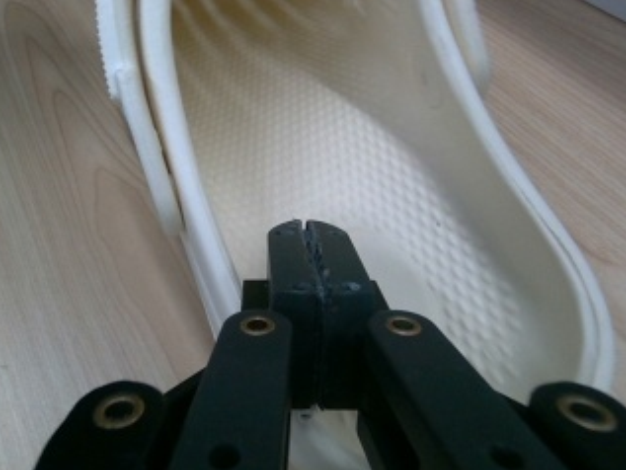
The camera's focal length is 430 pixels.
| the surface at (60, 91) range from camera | 7.9 inches. |
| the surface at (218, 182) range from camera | 6.7 inches. |
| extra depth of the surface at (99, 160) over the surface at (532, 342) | 2.4 inches. |
